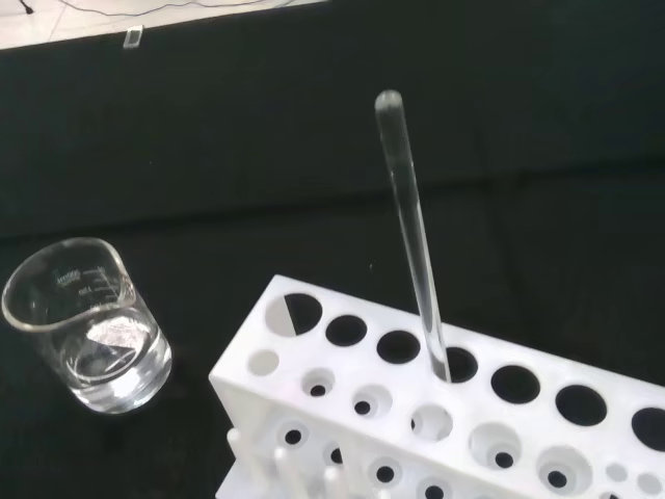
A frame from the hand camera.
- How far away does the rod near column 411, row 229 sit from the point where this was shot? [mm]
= 223
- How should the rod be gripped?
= Gently, it looks like glass
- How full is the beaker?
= Partly filled with clear liquid
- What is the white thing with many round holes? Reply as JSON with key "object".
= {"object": "test tube rack"}
